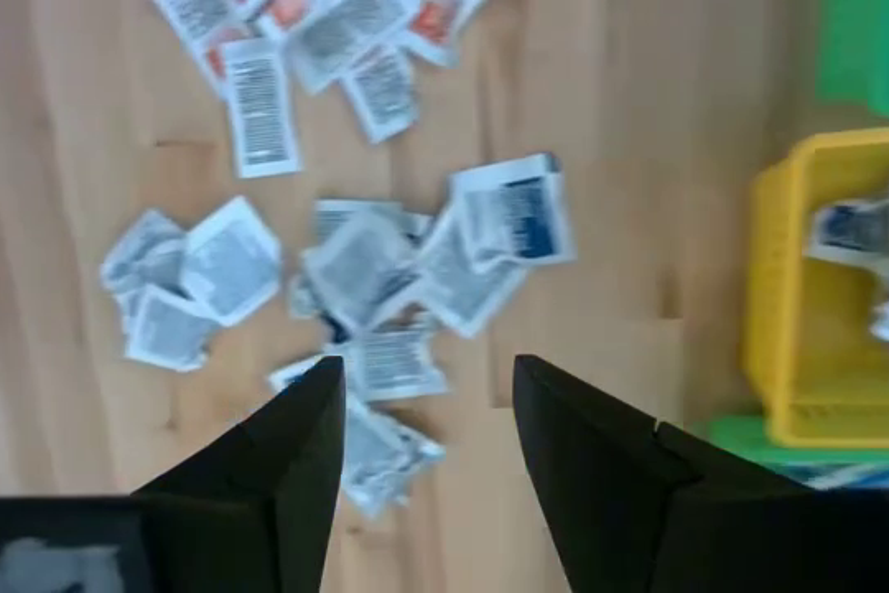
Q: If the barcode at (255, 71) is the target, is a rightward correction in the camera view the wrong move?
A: yes
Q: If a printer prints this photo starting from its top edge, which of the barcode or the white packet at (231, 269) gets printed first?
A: the barcode
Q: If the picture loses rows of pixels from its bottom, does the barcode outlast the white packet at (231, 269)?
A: yes
